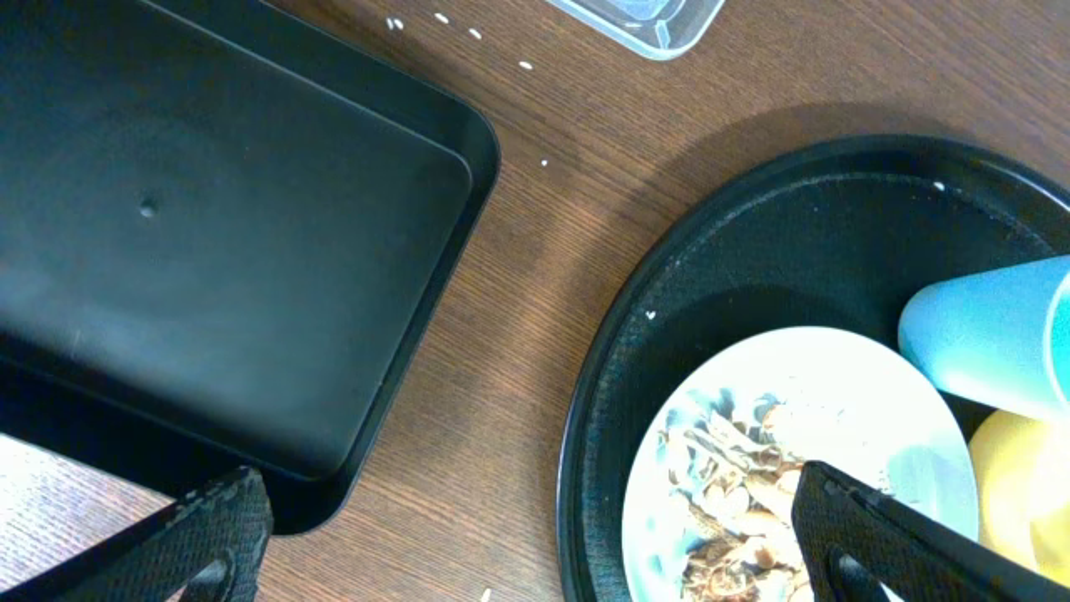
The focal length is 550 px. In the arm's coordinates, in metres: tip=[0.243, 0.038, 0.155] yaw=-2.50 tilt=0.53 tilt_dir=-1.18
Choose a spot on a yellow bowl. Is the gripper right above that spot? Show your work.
Yellow bowl: at (1020, 445)
Spot straight below the gripper: (483, 391)
Gap right in the image ≈ 0.257 m
Gap up in the image ≈ -0.025 m
Image right, in the arm's axes = (cos(yaw), sin(yaw)) = (cos(-2.50), sin(-2.50)) = (-0.801, -0.598)
Image up, in the arm's axes = (-sin(yaw), cos(yaw)) = (0.598, -0.801)
Move = gap right × image right + gap up × image up = 0.257 × (-0.801, -0.598) + (-0.025) × (0.598, -0.801) = (-0.221, -0.134) m
New position = tip + move = (0.243, 0.038) + (-0.221, -0.134) = (0.022, -0.096) m
Distance to move = √((-0.221)² + (-0.134)²) = 0.258 m
Lined up (within 0.02 m)? 0.258 ≥ 0.02, so no
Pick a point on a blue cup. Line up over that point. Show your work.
Blue cup: at (987, 320)
Spot straight below the gripper: (483, 391)
Gap right in the image ≈ 0.216 m
Gap up in the image ≈ 0.035 m
Image right, in the arm's axes = (cos(yaw), sin(yaw)) = (cos(-2.50), sin(-2.50)) = (-0.801, -0.598)
Image up, in the arm's axes = (-sin(yaw), cos(yaw)) = (0.598, -0.801)
Move = gap right × image right + gap up × image up = 0.216 × (-0.801, -0.598) + 0.035 × (0.598, -0.801) = (-0.152, -0.157) m
New position = tip + move = (0.243, 0.038) + (-0.152, -0.157) = (0.091, -0.119) m
Distance to move = √((-0.152)² + (-0.157)²) = 0.219 m
Lined up before moving (within 0.02 m)? 0.219 ≥ 0.02, so no
